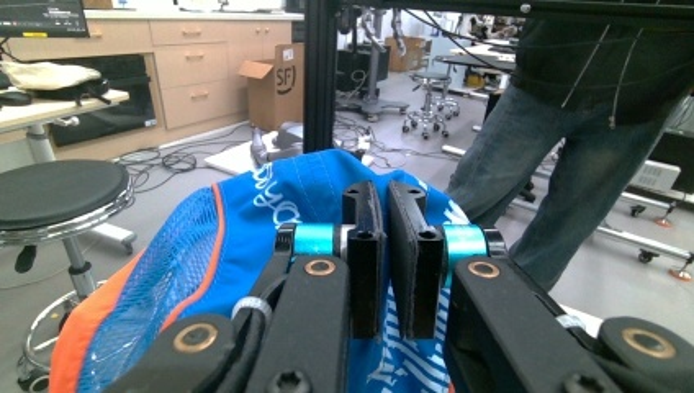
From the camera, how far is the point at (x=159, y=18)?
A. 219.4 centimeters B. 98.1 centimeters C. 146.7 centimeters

A.

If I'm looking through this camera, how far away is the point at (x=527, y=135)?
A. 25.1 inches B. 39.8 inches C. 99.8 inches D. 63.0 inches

B.

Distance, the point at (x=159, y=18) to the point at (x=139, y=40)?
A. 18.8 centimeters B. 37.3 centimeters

A.

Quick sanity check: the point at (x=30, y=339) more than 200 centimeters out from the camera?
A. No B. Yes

A.

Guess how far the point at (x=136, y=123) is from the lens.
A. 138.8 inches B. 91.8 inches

B.

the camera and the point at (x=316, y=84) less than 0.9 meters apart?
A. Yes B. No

B.

